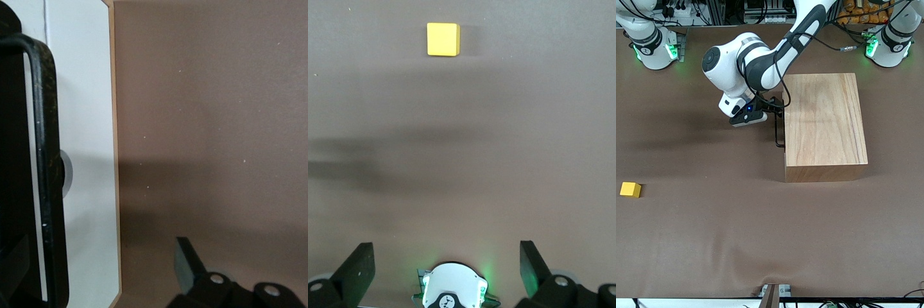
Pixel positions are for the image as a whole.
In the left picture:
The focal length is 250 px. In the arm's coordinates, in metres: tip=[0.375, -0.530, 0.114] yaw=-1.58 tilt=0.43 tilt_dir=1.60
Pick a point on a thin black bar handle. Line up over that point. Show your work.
Thin black bar handle: pixel (46, 160)
Going straight down, the gripper lands at: (153, 202)
Error right in the image ≈ -0.008 m
Error up in the image ≈ 0.065 m
Image right, in the arm's axes = (cos(yaw), sin(yaw)) = (cos(-1.58), sin(-1.58)) = (-0.009, -1.000)
Image up, in the arm's axes = (-sin(yaw), cos(yaw)) = (1.000, -0.009)
Move = error right × image right + error up × image up = -0.008 × (-0.009, -1.000) + 0.065 × (1.000, -0.009) = (0.065, 0.007) m
New position = tip + move = (0.375, -0.530) + (0.065, 0.007) = (0.440, -0.523) m
Length of the move = √(0.065² + 0.007²) = 0.065 m
Lined up before the move (within 0.02 m)? 0.065 ≥ 0.02, so no
